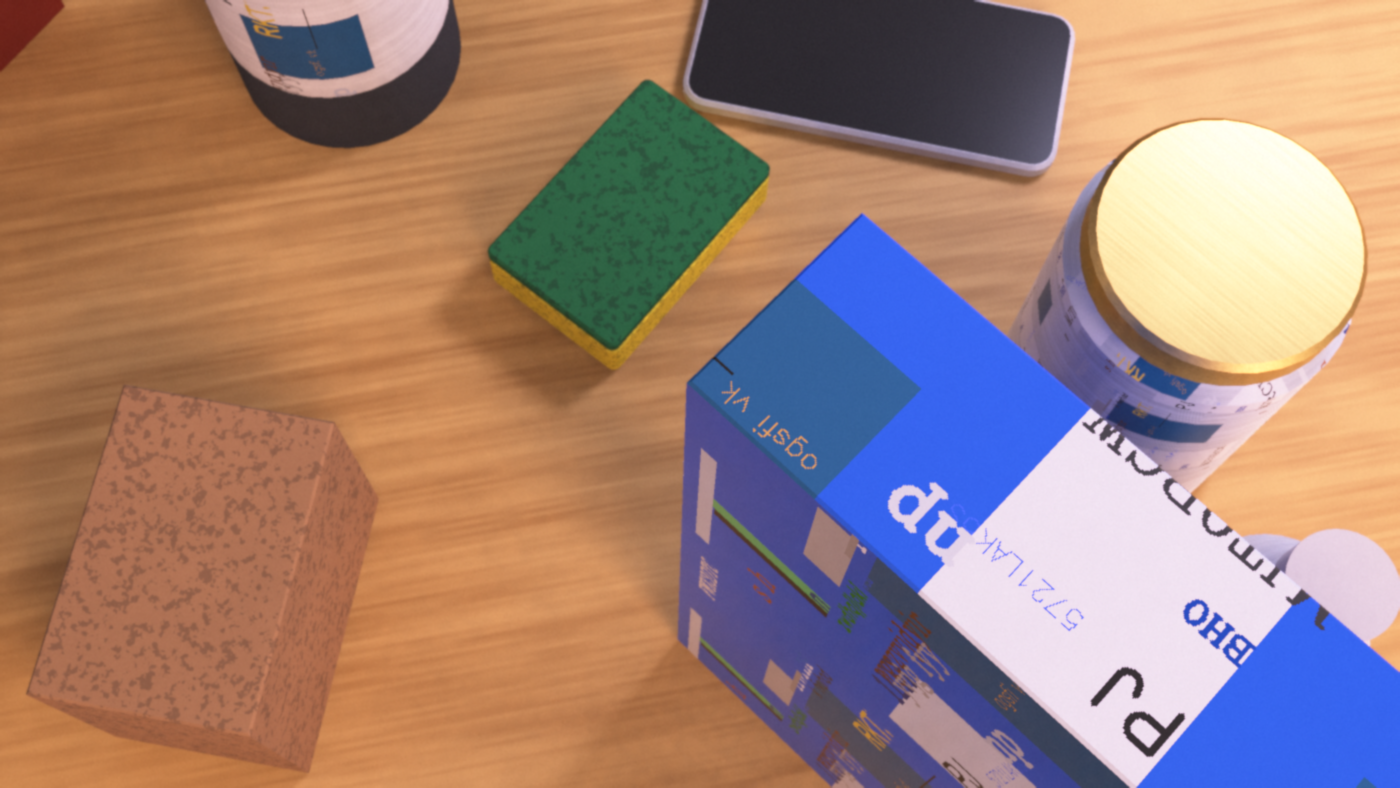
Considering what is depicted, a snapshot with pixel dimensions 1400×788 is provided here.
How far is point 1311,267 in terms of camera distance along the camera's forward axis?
0.487 meters

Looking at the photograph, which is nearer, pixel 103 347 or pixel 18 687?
pixel 18 687

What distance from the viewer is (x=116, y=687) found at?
500mm

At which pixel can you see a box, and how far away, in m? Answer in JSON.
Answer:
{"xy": [209, 580], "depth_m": 0.512}

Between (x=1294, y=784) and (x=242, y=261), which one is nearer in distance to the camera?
(x=1294, y=784)

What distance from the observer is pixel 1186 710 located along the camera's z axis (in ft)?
1.066

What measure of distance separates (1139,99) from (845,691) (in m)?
0.329

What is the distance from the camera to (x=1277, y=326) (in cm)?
48.1

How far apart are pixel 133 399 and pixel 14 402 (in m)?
0.119

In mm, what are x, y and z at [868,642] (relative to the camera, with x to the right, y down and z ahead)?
(39, 58, 391)

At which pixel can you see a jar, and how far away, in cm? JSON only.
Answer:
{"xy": [1197, 288], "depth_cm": 48.5}

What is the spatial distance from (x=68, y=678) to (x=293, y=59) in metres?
0.229

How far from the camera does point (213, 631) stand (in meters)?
0.506

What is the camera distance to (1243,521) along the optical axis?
0.617 metres

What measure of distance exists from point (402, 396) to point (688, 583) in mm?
171

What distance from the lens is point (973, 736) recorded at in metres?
0.382

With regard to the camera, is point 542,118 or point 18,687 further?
point 542,118

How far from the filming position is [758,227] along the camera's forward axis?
652 mm

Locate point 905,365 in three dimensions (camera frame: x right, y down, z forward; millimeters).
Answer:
(42, -6, 348)
